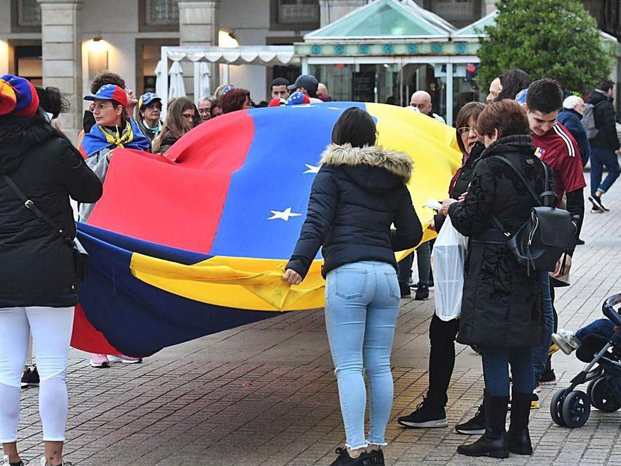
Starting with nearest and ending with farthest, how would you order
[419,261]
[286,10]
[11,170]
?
[11,170], [419,261], [286,10]

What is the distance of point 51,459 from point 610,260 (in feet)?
31.5

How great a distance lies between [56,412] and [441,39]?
20800 mm

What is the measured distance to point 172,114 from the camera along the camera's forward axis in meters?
10.6

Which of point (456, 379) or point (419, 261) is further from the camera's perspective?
point (419, 261)

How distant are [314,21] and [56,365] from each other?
1133 inches

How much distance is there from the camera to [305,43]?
2660cm

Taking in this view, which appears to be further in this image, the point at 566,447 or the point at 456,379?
the point at 456,379

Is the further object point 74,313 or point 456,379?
point 456,379

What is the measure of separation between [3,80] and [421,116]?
4432 millimetres

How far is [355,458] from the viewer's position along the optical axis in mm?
6383

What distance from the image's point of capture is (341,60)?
26.7 meters

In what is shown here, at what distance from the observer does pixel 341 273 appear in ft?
20.6

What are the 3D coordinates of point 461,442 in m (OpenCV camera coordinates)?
(0.86, 1.19, 7.17)

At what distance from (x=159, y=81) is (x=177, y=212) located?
2037cm

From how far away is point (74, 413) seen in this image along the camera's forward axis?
25.9 ft

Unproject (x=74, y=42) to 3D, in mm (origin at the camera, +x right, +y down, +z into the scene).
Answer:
(-6130, -4942, 32318)

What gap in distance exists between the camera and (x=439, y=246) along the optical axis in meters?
6.91

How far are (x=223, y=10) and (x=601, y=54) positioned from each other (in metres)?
12.8

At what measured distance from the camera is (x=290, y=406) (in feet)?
26.4

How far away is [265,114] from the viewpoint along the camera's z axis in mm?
9401

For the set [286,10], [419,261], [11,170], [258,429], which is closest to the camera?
[11,170]

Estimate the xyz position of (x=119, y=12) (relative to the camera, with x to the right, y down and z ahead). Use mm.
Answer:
(-5393, -6201, 35120)
